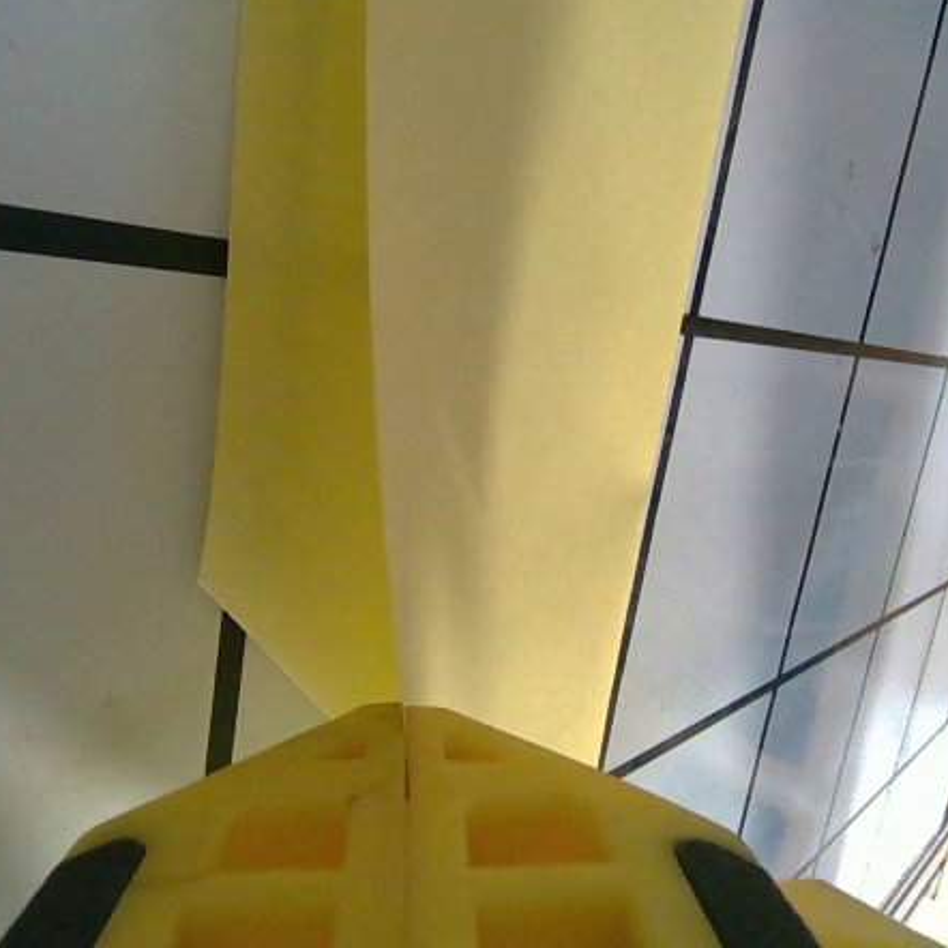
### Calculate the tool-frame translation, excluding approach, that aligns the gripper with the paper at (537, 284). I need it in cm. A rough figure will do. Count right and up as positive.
(2, 4)

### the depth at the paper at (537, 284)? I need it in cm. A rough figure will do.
13

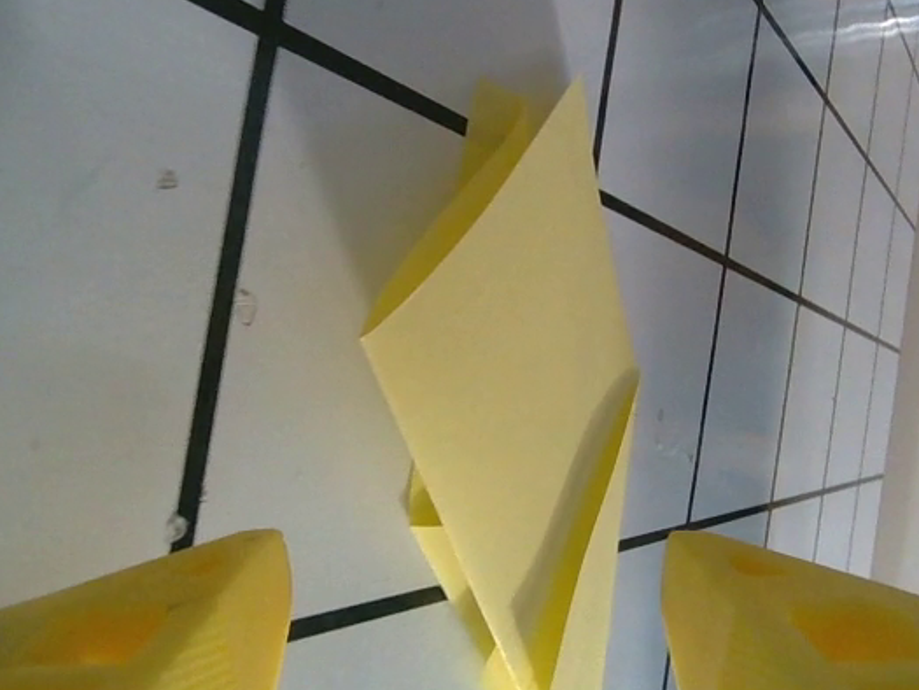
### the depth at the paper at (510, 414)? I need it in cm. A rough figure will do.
15

